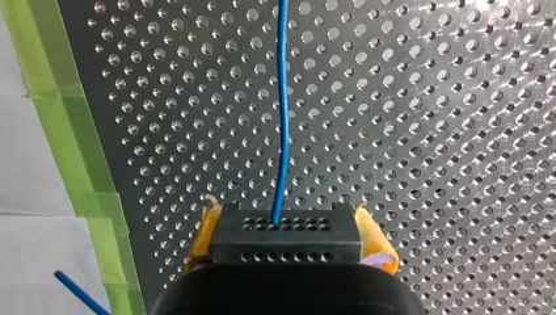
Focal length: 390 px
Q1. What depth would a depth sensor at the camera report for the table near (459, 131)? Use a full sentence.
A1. From where the picture was taken, the table near (459, 131) is about 31.9 centimeters away.

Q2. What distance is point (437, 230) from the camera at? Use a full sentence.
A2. The distance between the lens and point (437, 230) is 35.7 centimeters.

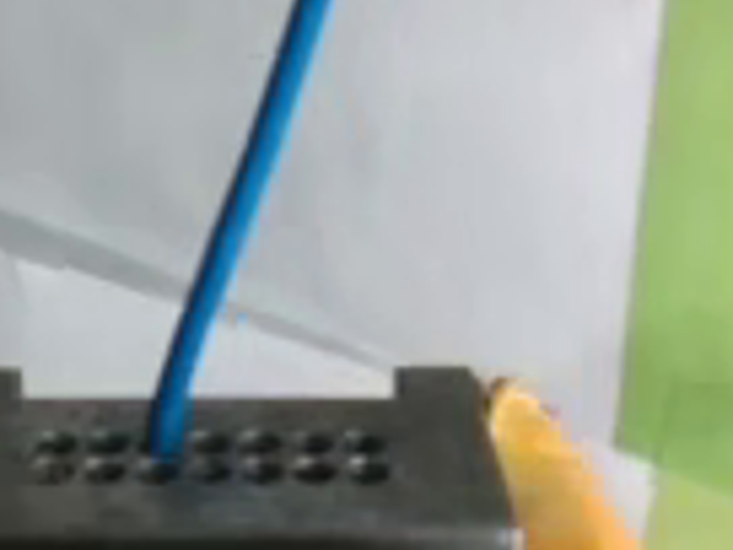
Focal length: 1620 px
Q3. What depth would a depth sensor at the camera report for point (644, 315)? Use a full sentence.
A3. From where the picture was taken, point (644, 315) is about 37.9 centimeters away.

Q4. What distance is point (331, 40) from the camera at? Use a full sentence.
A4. The distance between the lens and point (331, 40) is 38.6 centimeters.

